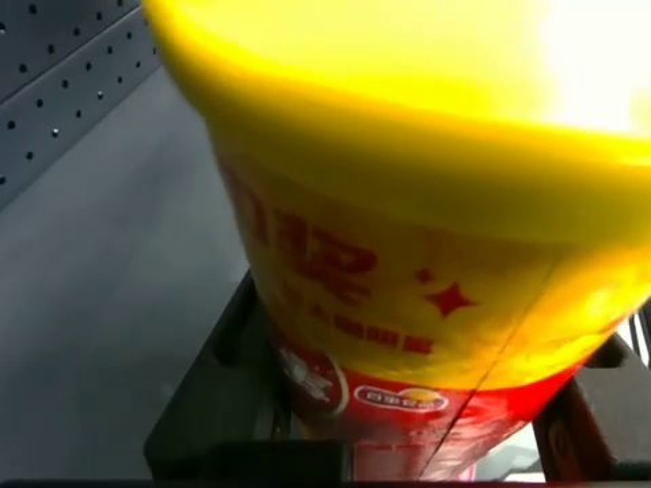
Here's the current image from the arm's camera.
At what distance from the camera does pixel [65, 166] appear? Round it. ~13 inches.
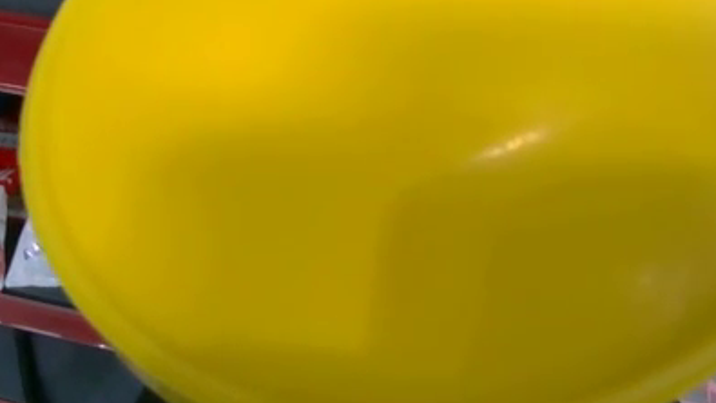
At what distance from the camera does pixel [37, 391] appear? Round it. ~39 inches.
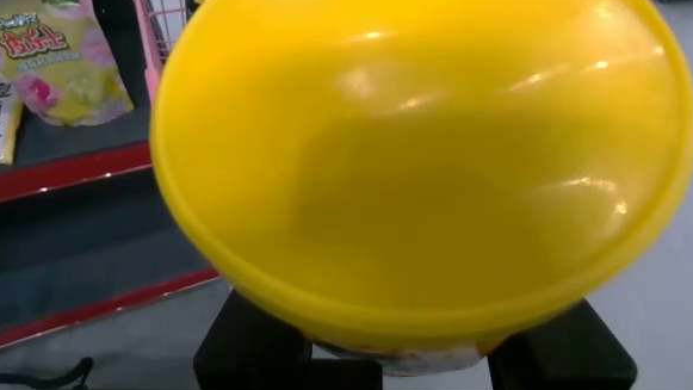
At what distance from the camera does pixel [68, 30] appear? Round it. ~21 inches.
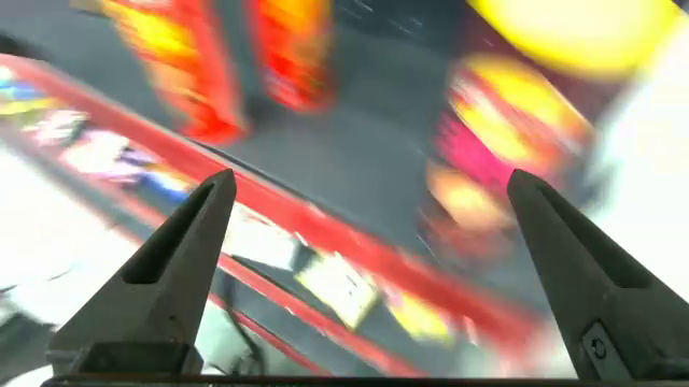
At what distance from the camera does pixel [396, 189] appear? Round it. ~13 inches.
